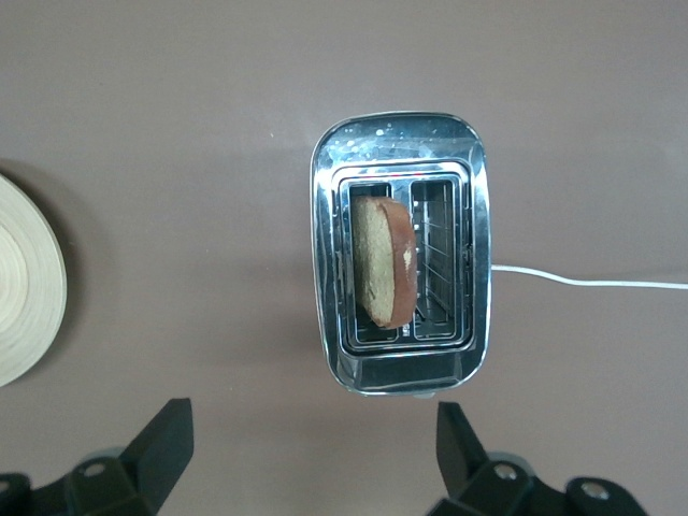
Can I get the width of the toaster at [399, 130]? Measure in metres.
roughly 0.155 m
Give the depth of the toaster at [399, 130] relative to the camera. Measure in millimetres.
It's about 345 mm away.
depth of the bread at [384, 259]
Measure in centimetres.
Roughly 33.0 cm from the viewpoint.
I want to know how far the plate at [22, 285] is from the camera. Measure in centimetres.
Around 52.3 cm.
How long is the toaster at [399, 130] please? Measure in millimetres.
Roughly 251 mm at its longest.
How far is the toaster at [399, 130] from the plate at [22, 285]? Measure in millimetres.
509 mm or so.
